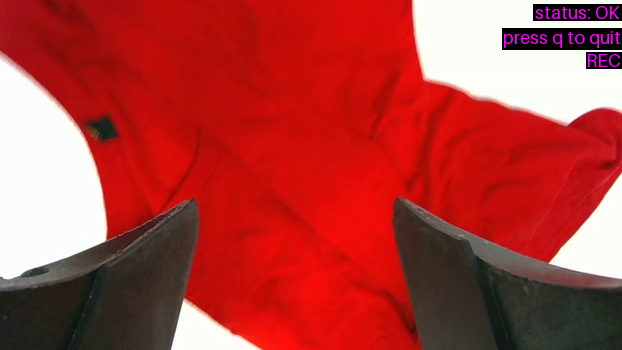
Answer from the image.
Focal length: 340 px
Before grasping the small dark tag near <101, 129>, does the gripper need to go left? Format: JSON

{"result": true}

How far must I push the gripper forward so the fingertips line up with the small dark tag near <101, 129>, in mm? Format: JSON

{"result_mm": 82}

